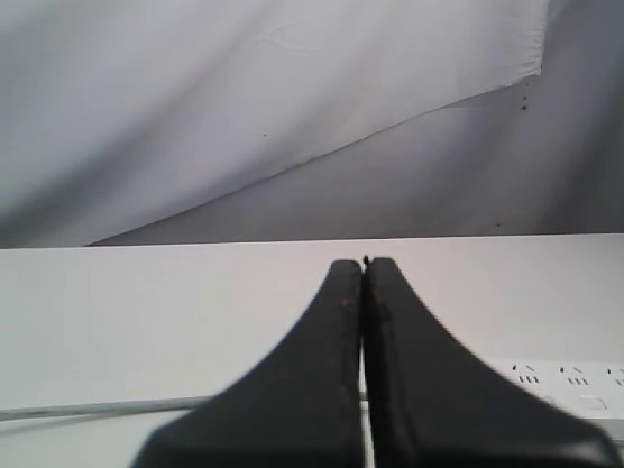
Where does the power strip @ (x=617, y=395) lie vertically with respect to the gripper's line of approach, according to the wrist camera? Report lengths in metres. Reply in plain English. The power strip @ (x=617, y=395) is 0.244m down.
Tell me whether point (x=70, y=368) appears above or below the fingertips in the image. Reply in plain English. In the image, point (x=70, y=368) is below the fingertips.
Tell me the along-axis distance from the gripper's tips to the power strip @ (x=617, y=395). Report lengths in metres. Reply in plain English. Something like 0.248m.
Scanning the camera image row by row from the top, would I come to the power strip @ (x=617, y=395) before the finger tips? No.
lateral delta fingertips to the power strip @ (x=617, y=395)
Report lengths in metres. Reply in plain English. For the power strip @ (x=617, y=395): 0.202m to the right.
